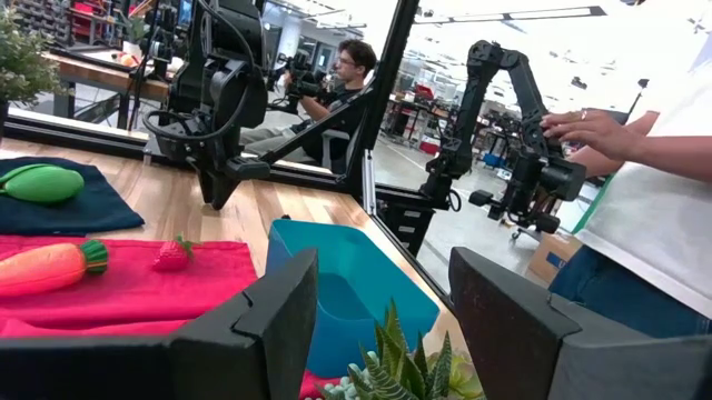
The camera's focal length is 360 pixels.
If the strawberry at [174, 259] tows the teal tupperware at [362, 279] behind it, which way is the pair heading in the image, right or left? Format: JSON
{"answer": "left"}
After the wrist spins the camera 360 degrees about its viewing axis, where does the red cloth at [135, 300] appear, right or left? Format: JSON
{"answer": "left"}
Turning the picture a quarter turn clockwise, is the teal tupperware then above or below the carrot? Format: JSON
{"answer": "below"}
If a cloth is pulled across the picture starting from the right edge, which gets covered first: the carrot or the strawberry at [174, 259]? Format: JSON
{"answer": "the strawberry"}
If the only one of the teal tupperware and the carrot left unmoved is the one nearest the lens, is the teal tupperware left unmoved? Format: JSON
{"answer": "no"}
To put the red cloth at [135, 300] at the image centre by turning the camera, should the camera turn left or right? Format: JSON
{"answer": "left"}
